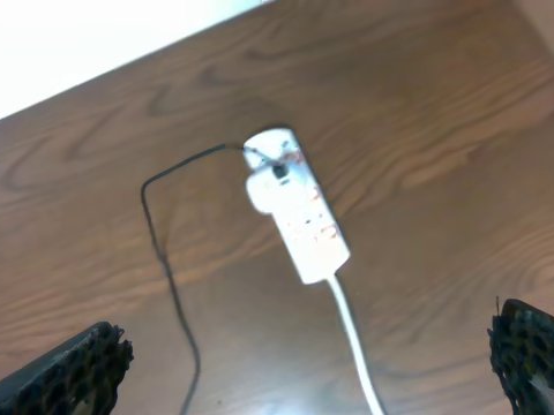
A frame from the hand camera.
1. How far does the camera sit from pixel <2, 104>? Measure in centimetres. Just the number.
57.2
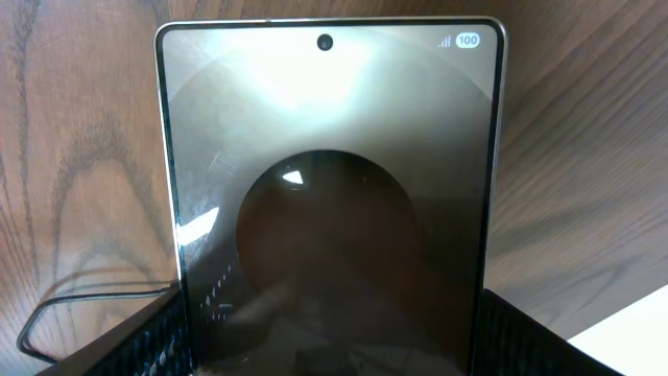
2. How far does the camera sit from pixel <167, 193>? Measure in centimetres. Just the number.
22.2
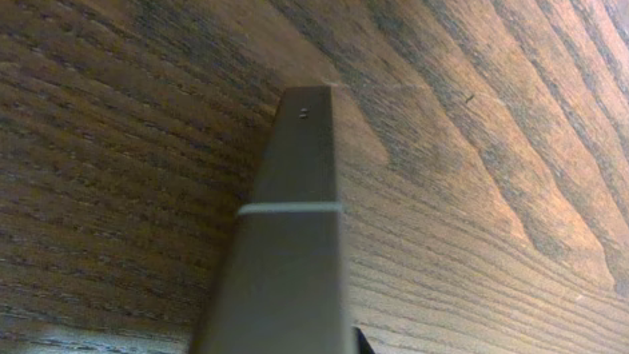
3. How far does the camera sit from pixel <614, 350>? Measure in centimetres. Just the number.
22.4
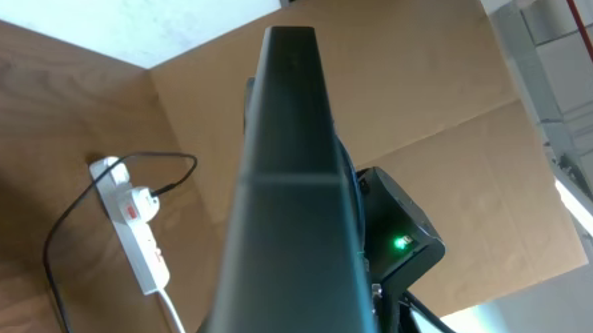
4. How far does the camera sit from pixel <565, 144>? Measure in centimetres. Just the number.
328.4
